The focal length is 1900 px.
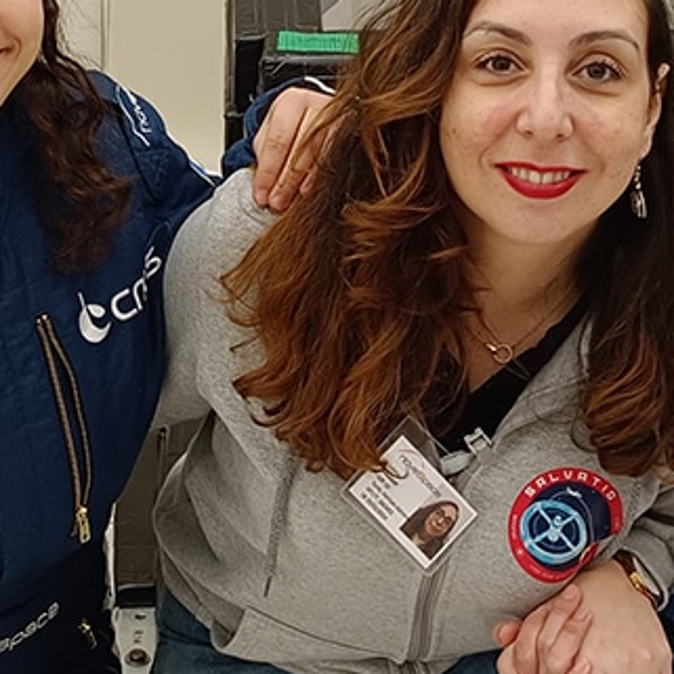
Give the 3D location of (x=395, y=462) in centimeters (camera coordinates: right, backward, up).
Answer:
(4, -137, -9)

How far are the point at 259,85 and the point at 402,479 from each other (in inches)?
16.8

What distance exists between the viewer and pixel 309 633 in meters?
1.48

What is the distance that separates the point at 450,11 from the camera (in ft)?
4.30

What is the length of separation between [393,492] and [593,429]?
152 millimetres

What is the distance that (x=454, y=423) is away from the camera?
55.2 inches

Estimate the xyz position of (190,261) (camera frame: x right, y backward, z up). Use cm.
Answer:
(-11, -143, 6)

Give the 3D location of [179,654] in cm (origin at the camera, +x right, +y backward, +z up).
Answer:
(-13, -158, -26)

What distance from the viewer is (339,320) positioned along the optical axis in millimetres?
1331

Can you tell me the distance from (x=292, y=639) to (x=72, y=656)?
0.71 feet

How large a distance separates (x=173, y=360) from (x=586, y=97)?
378mm

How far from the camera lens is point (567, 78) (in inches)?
50.7

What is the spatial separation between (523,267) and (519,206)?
10 cm

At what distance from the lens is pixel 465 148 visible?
1301 mm

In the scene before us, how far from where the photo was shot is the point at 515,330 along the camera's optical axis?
1416mm

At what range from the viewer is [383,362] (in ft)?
4.38

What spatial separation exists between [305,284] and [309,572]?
0.23 m

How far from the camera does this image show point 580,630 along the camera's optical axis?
140 cm
